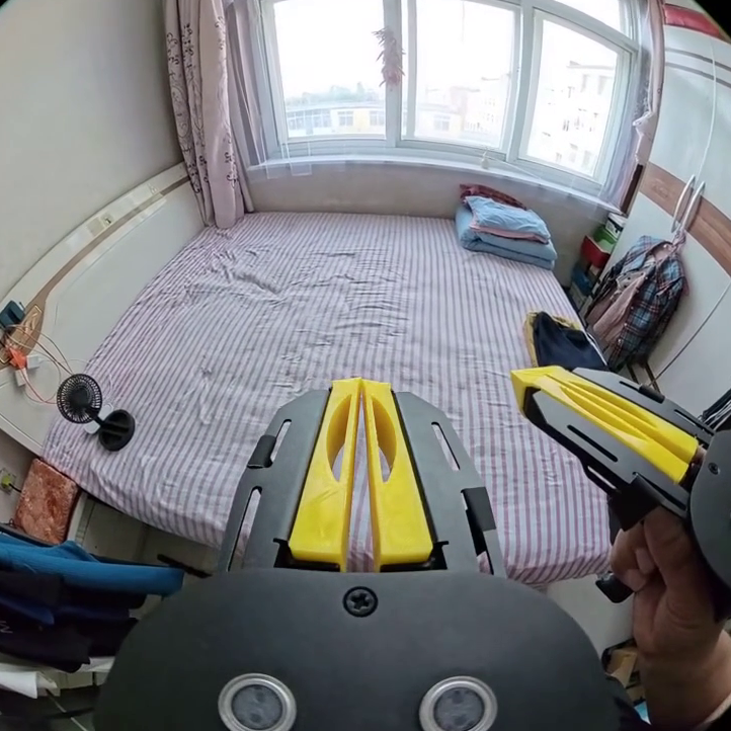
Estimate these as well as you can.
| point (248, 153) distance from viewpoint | 1.88 m |
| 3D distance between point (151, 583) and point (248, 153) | 2.82 m |
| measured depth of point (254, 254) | 1.80 m |
